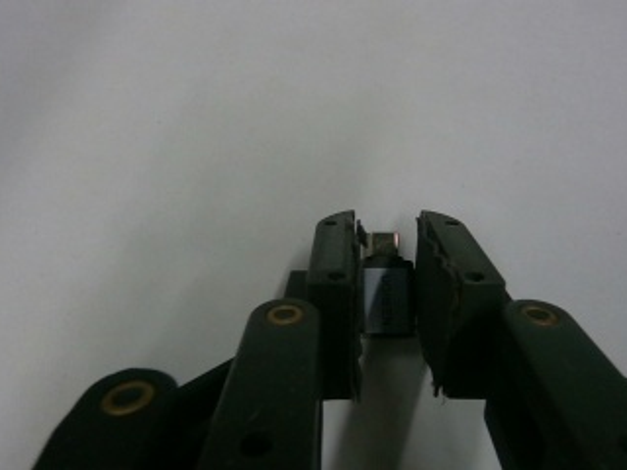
Camera-to-white tabletop at (128,147) range?

0.129 meters

what depth is point (381,110) at

0.129 meters

Checking: how far is point (175,306) from my camera right now?

0.111 meters

between point (71,212) and point (432,324) which is further from camera

point (71,212)

Does point (602,335) or point (247,414) sit farther from the camera?

point (602,335)

Could you estimate how far point (100,230) is from the camera?

0.120 meters

Distance between point (100,230) and the white tabletop at (128,147) please

0.026 meters

